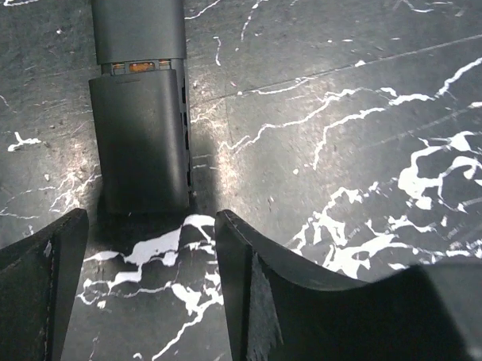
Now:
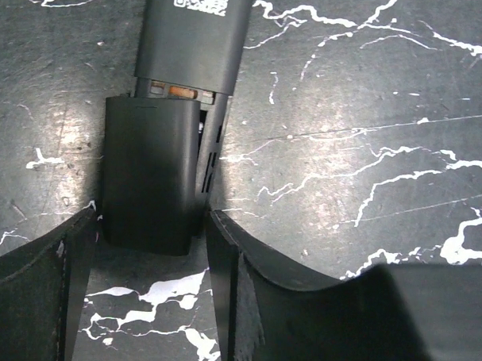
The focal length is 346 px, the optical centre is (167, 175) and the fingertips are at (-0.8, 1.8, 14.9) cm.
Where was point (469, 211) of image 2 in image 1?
[418, 142]
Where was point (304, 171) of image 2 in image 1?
[258, 123]
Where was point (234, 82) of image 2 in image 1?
[184, 49]
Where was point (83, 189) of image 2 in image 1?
[61, 163]
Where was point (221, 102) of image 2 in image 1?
[179, 69]
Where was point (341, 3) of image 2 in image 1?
out of view
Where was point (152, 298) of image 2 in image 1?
[136, 259]
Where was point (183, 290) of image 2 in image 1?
[163, 248]
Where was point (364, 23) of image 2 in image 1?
out of view
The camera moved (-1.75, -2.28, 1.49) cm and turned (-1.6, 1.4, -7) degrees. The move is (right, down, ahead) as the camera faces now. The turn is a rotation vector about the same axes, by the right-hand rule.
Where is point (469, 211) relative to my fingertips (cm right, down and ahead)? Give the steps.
Same point in image 1: (418, 142)
Lens distortion: small
Without the rotation = (418, 142) rotated by (1.6, -1.4, 7) degrees = (408, 163)
Parallax in x = 408 - 469 = -61 px
Pixels from centre = 408 - 167 = 241 px
Depth = (focal length * move right - pixels from centre * move ahead) / parallax = (346 * (-1.75) - 241 * 1.49) / (-61) = (-605.5 - 359.09) / (-61) = -964.59 / (-61) = 15.8 cm
Right of the camera ≈ 14.0 cm
Down from the camera ≈ 1.7 cm
From the fingertips = (right, down, depth) - fingertips = (14.0, 1.7, 15.8) - (-0.8, 1.8, 14.9) = (14.8, -0.1, 0.9) cm
Between the fingers? no
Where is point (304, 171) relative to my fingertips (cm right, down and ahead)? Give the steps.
Same point in image 1: (258, 123)
Lens distortion: small
Without the rotation = (258, 123) rotated by (1.6, -1.4, 7) degrees = (256, 124)
Parallax in x = 256 - 304 = -48 px
Pixels from centre = 256 - 167 = 89 px
Depth = (focal length * move right - pixels from centre * move ahead) / parallax = (346 * (-1.75) - 89 * 1.49) / (-48) = (-605.5 - 132.61) / (-48) = -738.11 / (-48) = 15.4 cm
Right of the camera = (x - centre x) * depth / focal length = (304 - 167) * 15.4 / 346 = 6.1 cm
Down from the camera = (y - centre y) * depth / focal length = (171 - 175) * 15.4 / 346 = -0.2 cm
From the fingertips = (right, down, depth) - fingertips = (6.1, -0.2, 15.4) - (-0.8, 1.8, 14.9) = (6.9, -2.0, 0.5) cm
Between the fingers? no
